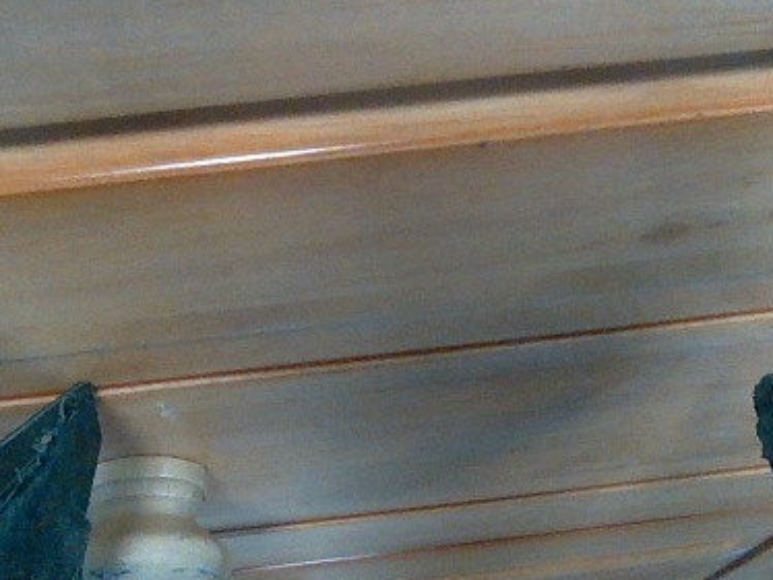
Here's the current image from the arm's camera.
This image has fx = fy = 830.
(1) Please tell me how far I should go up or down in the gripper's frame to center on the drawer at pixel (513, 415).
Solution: 1.1cm down.
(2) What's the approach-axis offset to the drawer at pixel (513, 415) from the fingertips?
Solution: About 0.9cm.
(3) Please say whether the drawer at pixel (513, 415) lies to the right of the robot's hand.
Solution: Yes.
